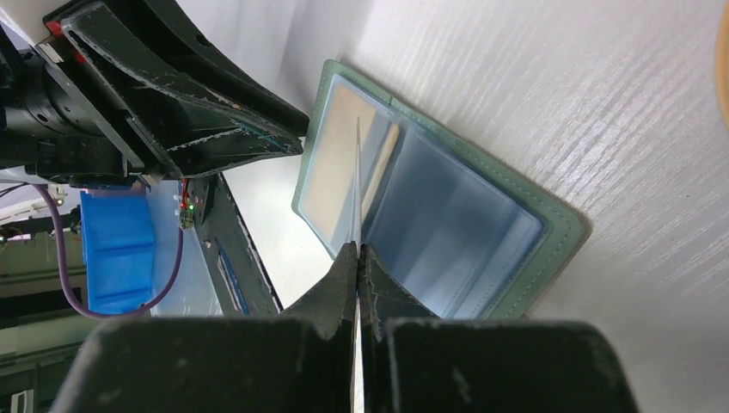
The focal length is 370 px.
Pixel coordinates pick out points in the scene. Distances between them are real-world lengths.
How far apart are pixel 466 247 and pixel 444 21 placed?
94mm

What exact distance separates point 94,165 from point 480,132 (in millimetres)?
405

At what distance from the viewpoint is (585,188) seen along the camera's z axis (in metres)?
0.115

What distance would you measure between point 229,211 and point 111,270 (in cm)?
52.0

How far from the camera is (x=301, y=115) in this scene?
23.1 centimetres

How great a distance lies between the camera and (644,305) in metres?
0.104

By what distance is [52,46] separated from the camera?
17.2 centimetres

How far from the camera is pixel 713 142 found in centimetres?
9.2

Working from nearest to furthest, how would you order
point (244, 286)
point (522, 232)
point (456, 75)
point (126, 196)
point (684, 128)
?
1. point (684, 128)
2. point (522, 232)
3. point (456, 75)
4. point (244, 286)
5. point (126, 196)

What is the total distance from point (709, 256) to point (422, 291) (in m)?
0.094

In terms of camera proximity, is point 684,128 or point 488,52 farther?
point 488,52

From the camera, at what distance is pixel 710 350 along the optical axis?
3.70 inches

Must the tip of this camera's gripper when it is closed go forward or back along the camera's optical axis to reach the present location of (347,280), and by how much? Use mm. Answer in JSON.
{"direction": "back", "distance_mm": 47}

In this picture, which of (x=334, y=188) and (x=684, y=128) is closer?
(x=684, y=128)

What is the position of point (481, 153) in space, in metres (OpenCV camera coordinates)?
(0.045, -0.020, 0.140)

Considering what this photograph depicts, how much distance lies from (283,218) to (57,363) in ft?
19.058

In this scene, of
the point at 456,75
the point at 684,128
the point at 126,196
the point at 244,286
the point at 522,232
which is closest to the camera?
the point at 684,128

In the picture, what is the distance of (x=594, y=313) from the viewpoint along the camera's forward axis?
0.376ft

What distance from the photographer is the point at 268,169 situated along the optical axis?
0.985ft

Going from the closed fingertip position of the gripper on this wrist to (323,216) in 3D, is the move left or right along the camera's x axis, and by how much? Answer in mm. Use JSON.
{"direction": "left", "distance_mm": 22}

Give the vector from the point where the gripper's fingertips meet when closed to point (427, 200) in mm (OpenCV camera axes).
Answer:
(29, -20, 6)

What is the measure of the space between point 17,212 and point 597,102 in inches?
57.10

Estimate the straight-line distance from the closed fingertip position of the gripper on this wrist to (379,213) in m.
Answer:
0.036

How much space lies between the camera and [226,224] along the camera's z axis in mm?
385

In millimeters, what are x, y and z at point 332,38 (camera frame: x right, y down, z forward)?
(-18, -101, 220)

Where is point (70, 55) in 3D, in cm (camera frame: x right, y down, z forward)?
(-14.2, -7.4, 17.9)
